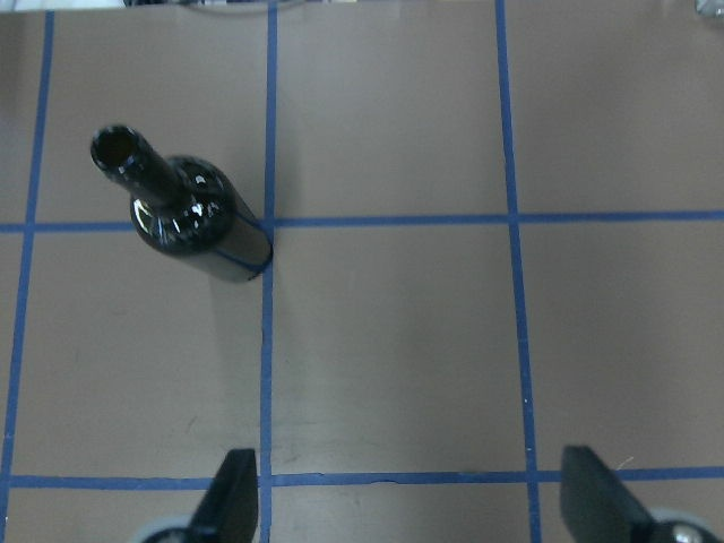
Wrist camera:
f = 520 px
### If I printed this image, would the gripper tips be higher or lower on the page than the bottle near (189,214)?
In the image, the gripper tips appear lower than the bottle near (189,214).

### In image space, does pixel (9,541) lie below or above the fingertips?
Pixel (9,541) appears below the fingertips in the photo.

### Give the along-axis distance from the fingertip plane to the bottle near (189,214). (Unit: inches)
The bottle near (189,214): 7.7 inches.

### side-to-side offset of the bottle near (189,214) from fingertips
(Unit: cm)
Roughly 13.0 centimetres left for the bottle near (189,214).

